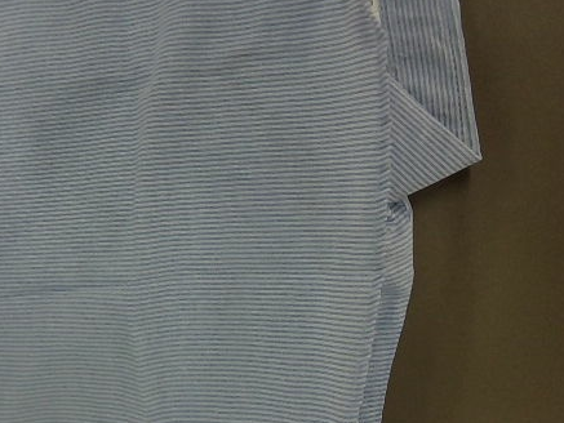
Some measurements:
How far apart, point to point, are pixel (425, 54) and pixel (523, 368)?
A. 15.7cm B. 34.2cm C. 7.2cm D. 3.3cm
A
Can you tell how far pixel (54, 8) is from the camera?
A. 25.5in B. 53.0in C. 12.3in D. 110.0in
C
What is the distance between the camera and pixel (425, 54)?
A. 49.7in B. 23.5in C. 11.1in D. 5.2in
C
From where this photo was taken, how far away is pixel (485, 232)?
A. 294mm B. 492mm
A
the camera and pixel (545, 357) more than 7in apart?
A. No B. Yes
B
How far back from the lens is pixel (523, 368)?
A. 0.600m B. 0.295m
B
